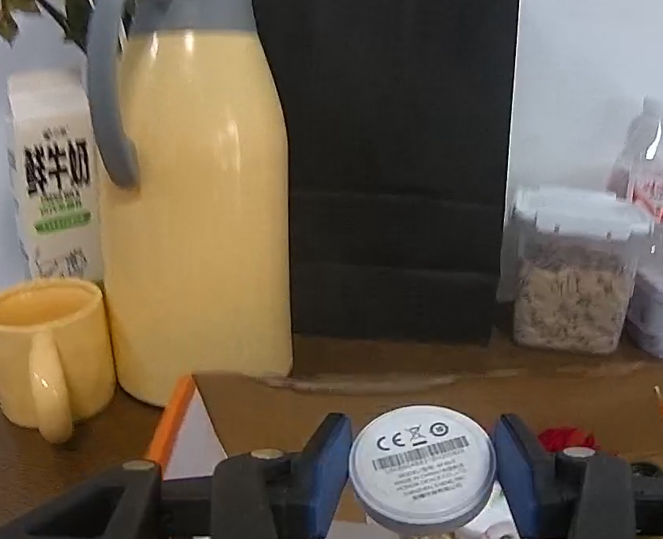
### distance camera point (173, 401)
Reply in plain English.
The distance between the camera and point (173, 401) comes out to 11.1 inches.

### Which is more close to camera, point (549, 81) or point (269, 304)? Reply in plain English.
Weighing point (549, 81) against point (269, 304) for camera distance, the nearer is point (269, 304).

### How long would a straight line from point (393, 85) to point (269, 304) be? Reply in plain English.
A string stretched from point (393, 85) to point (269, 304) would measure 8.0 inches.

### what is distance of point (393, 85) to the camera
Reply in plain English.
From where the picture was taken, point (393, 85) is about 18.3 inches away.

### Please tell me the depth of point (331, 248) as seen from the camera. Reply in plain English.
The estimated depth of point (331, 248) from the camera is 20.1 inches.

